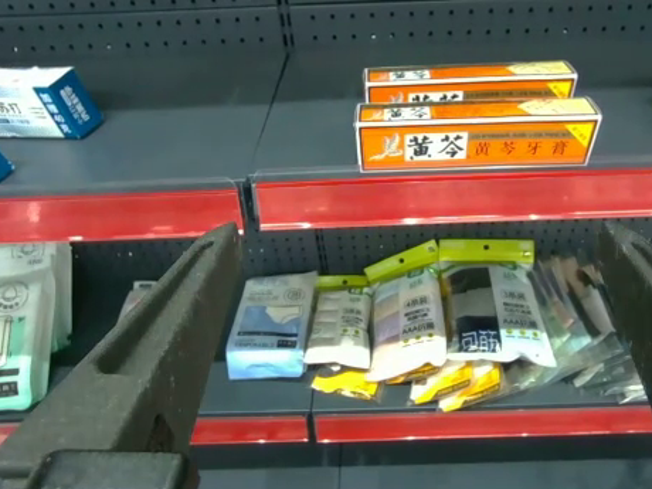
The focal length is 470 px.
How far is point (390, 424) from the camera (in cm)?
69.6
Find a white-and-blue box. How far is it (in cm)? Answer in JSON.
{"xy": [23, 104], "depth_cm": 42.4}
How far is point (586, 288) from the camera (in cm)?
79.5
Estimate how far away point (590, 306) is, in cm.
77.1
